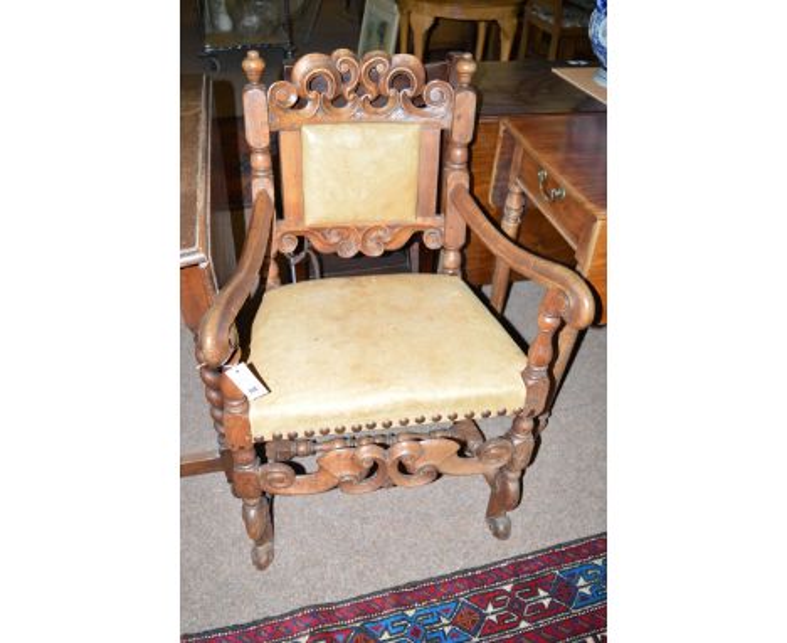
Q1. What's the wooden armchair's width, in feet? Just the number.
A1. 2.4

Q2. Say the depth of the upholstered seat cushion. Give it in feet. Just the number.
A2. 5.0

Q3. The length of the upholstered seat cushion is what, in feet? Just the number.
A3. 1.7

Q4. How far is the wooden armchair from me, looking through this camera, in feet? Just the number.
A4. 5.3

